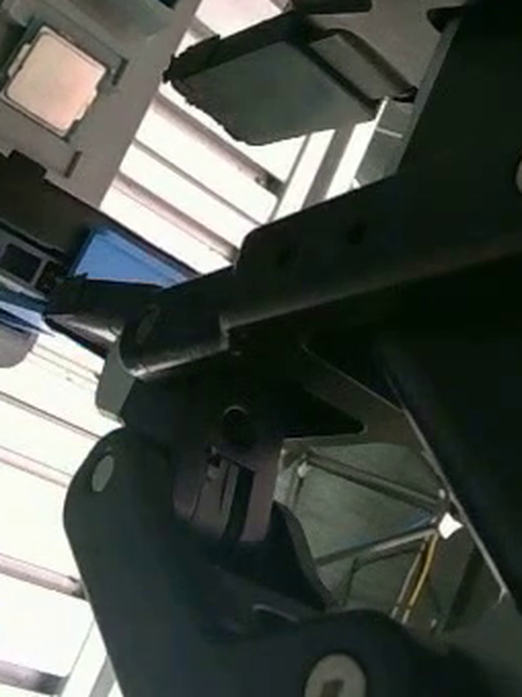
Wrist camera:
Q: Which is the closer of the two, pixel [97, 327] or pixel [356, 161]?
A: It's pixel [97, 327].
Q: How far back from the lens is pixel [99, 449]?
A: Its depth is about 10.8 centimetres.
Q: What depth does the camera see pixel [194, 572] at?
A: Its depth is about 8.9 centimetres.
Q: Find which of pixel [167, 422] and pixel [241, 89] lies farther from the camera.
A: Pixel [241, 89] is further away.
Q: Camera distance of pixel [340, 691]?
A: 6.9 centimetres, roughly.
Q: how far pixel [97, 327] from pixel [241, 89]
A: About 4.8 centimetres.
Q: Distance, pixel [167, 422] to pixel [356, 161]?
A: I'd say 33.0 centimetres.
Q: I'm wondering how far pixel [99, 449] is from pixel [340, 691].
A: Straight line: 5.0 centimetres.
